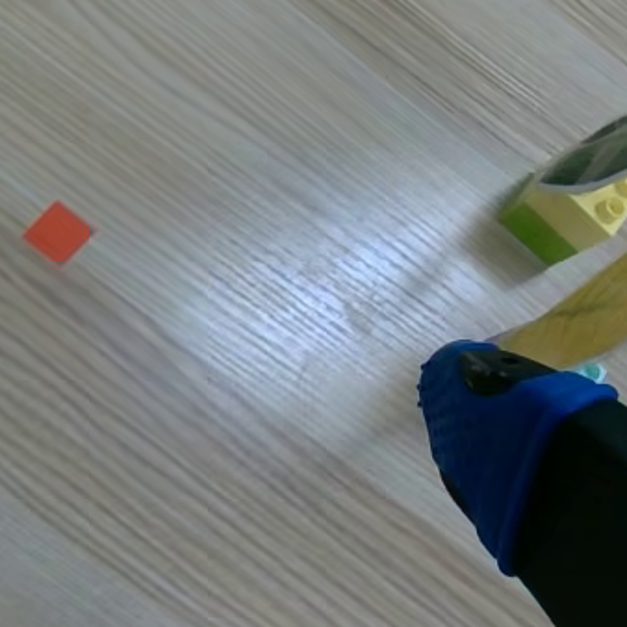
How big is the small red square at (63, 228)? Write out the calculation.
True span ≈ 2.1 cm
Edge pixels: (40, 253), (76, 215)
Span in pixels = √((76 − 40)² + (253 − 215)²) = 52 px
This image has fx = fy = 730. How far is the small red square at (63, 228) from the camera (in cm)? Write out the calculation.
Depth = focal length × true span / span in pixels = 730 × 2.1 / 52 = 29.5 cm
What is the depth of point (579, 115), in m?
0.37
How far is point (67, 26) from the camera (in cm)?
30.5
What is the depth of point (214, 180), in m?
0.31
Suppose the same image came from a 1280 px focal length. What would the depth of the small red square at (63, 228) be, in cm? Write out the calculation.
Depth = focal length × true span / span in pixels = 1280 × 2.1 / 52 = 51.7 cm
